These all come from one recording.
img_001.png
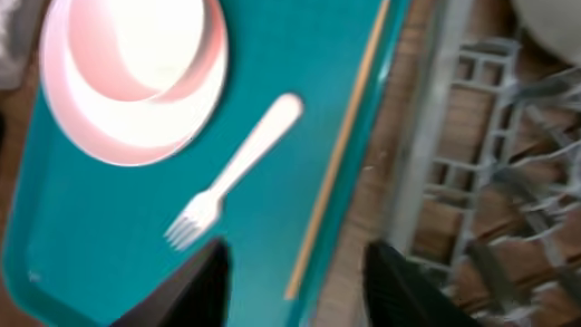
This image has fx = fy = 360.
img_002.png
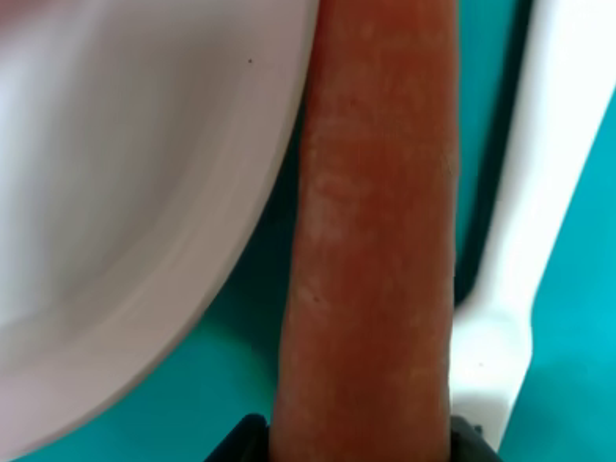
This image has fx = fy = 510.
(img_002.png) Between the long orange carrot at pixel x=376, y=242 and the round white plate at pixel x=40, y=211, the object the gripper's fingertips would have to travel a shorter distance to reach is the long orange carrot.
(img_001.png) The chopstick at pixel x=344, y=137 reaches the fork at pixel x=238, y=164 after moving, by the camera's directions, 8.1 centimeters to the left, 2.2 centimeters down and 1.9 centimeters forward.
